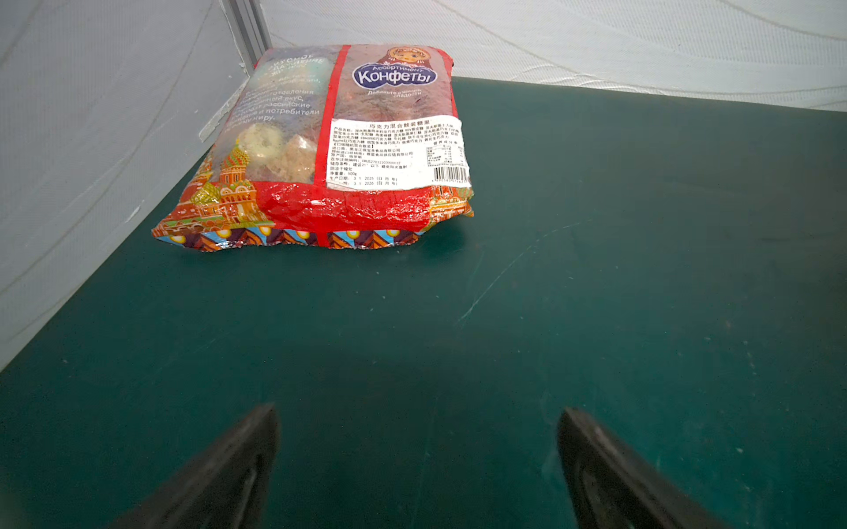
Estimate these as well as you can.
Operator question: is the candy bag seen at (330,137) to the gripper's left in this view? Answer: yes
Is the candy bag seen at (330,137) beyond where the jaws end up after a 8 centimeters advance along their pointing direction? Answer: yes
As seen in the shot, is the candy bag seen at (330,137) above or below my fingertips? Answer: above
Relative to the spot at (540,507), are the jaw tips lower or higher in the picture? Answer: higher
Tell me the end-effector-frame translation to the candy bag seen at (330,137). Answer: left by 6.5 centimeters / up by 6.4 centimeters / forward by 16.7 centimeters
